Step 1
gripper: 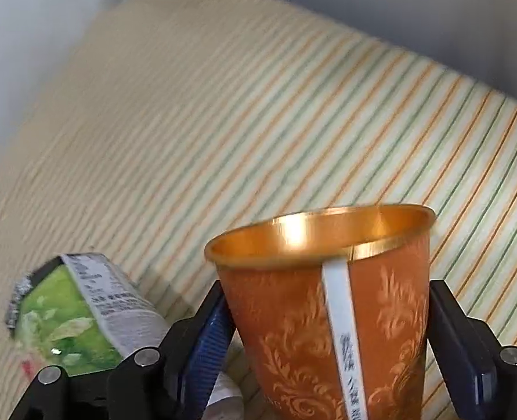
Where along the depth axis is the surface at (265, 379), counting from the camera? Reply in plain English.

The surface at (265, 379) sits 3.8 inches from the camera.

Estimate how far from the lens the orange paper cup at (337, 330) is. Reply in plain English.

Judging by eye, the orange paper cup at (337, 330) is 3.1 inches from the camera.

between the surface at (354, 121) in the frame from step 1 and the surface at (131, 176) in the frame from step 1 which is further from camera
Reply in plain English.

Between the surface at (354, 121) in the frame from step 1 and the surface at (131, 176) in the frame from step 1, the one lying at greater depth is the surface at (131, 176) in the frame from step 1.

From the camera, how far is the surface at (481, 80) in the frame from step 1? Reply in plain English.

The scene depth at the surface at (481, 80) in the frame from step 1 is 7.7 inches.

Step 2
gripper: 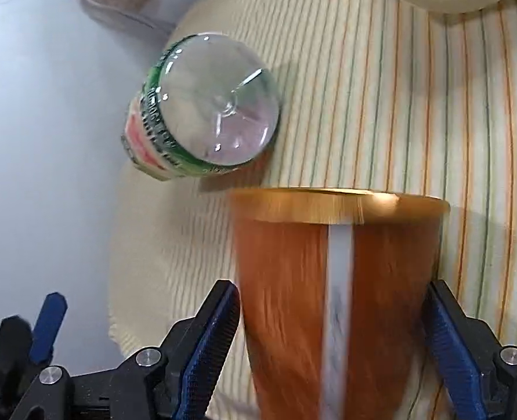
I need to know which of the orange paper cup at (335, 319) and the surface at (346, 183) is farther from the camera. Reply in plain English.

Comparing the surface at (346, 183) and the orange paper cup at (335, 319), the more distant object is the surface at (346, 183).

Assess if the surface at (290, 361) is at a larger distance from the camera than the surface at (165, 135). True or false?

False

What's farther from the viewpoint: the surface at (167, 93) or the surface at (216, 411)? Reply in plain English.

Of the surface at (167, 93) and the surface at (216, 411), the camera is farther from the surface at (216, 411).

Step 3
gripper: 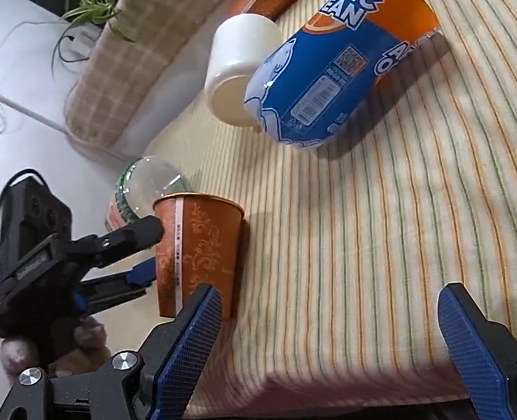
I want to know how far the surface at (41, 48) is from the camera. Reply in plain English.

The distance from the camera to the surface at (41, 48) is 27.7 inches.

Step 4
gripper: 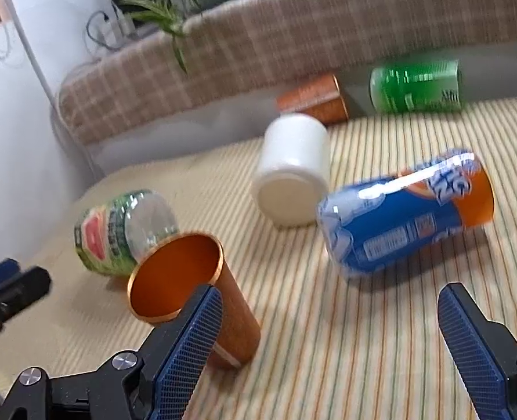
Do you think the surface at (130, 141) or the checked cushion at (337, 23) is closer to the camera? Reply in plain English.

Between the surface at (130, 141) and the checked cushion at (337, 23), the one that comes first in depth is the checked cushion at (337, 23).

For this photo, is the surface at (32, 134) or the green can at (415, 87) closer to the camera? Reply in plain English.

Comparing how far the surface at (32, 134) and the green can at (415, 87) are from the camera, the nearer is the green can at (415, 87).

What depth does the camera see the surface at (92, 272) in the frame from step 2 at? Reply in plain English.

The camera is separated from the surface at (92, 272) in the frame from step 2 by 20.4 inches.

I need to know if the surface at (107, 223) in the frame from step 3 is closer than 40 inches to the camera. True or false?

True

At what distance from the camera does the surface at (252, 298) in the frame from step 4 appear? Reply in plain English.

The scene depth at the surface at (252, 298) in the frame from step 4 is 11.4 inches.

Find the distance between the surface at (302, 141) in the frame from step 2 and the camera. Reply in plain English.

Along the camera's viewing axis, the surface at (302, 141) in the frame from step 2 is 7.8 inches out.

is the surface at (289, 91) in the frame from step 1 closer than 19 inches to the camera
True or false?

True

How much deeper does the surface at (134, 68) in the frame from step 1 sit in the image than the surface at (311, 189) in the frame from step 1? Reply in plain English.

The depth of the surface at (134, 68) in the frame from step 1 minus the depth of the surface at (311, 189) in the frame from step 1 comes out to 3.2 inches.

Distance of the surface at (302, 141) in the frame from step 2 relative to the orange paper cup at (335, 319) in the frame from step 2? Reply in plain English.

The vector from the orange paper cup at (335, 319) in the frame from step 2 to the surface at (302, 141) in the frame from step 2 has a length of 5.1 inches.

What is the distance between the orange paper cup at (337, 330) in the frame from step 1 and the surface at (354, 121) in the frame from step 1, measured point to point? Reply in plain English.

The segment joining the orange paper cup at (337, 330) in the frame from step 1 and the surface at (354, 121) in the frame from step 1 has a length of 5.1 inches.

